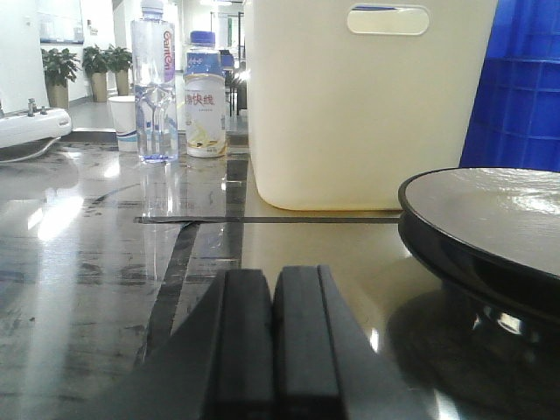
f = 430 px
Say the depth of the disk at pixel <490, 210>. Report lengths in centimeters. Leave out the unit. 31.6
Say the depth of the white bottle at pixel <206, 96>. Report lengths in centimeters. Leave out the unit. 64.5
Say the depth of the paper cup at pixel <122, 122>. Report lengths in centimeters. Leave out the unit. 68.4
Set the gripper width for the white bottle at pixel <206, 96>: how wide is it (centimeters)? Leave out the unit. 6.0
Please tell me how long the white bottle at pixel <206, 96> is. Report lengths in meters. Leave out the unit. 0.160
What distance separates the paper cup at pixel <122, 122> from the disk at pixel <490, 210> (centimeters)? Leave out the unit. 55.2
